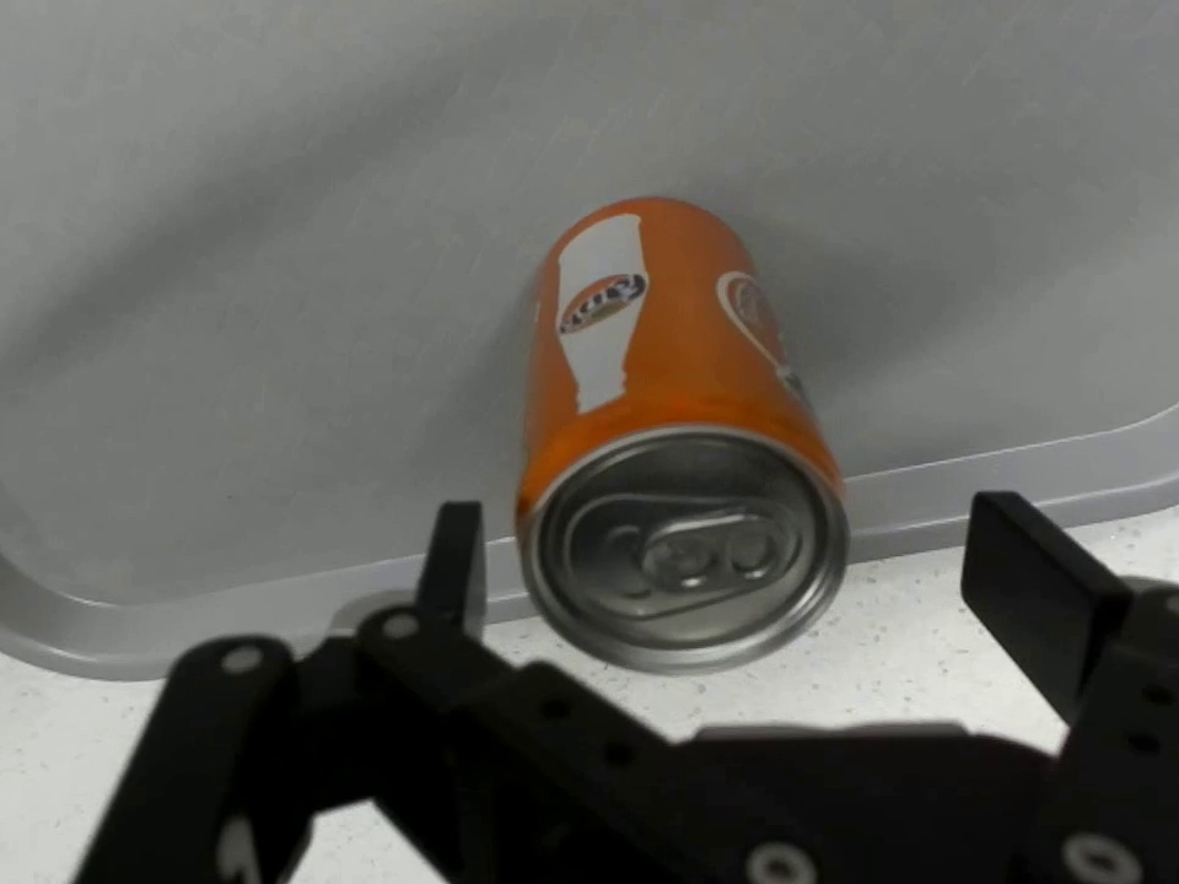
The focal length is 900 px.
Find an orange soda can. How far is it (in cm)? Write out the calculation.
Pixel: (679, 344)
Opposite edges: (526, 460), (811, 409)
Apparent size = √((811 - 526)² + (460 - 409)²) = 290 px
True size ≈ 4.8 cm
Distance = focal length × true size / apparent size = 900 × 4.8 / 290 = 14.9 cm
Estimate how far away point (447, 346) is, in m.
0.244
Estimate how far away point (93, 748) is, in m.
0.347
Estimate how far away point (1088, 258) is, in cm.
22.6
